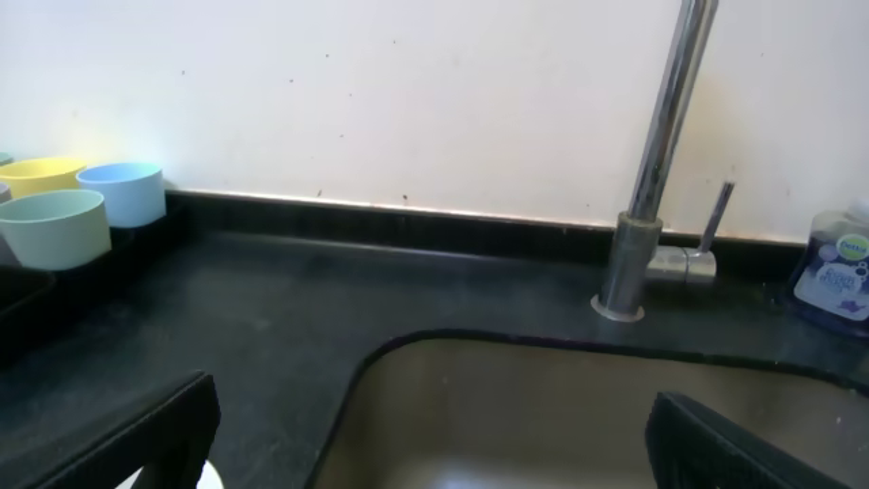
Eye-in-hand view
Query: Asked to hand over the left-hand one of the two as seen in the picture, which would you give, the faucet or the soap bottle seen at [828, 285]?
Result: the faucet
Query: Looking through the camera, which side of the soap bottle seen at [828, 285] does the faucet not sit on, right or left?
Result: right
